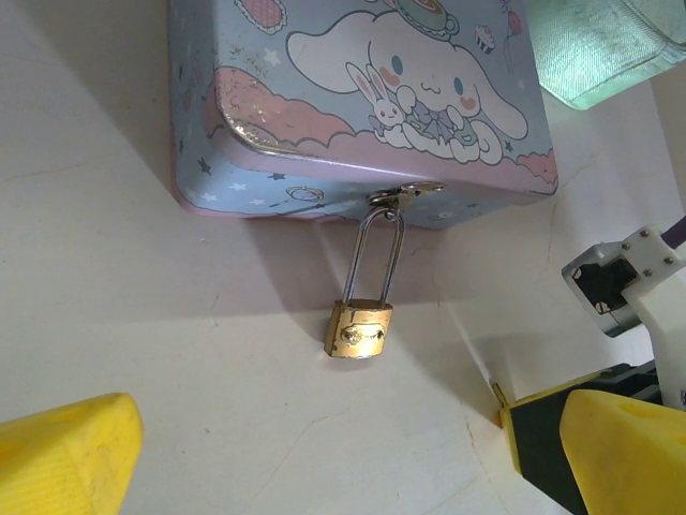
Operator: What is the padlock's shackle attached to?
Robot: The metal clasp on the tin
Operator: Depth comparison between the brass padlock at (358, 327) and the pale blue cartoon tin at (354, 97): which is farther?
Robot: Of the two, the brass padlock at (358, 327) and the pale blue cartoon tin at (354, 97), the farther is the brass padlock.
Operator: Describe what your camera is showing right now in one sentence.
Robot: A pastel tin decorated with a white long-eared cartoon character sits on a pale surface with a brass padlock hanging from its clasp, while yellow gripper fingers show at the bottom corners and part of another robotic device is at the right.
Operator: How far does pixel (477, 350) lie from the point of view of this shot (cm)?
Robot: From the lens, pixel (477, 350) is about 26.4 cm away.
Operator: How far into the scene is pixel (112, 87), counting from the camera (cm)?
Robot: Measured from the camera, pixel (112, 87) is 17.5 cm away.
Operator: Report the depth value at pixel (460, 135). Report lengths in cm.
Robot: From the look of it, pixel (460, 135) is 17.7 cm from the camera.
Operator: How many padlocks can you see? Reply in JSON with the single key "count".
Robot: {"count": 1}
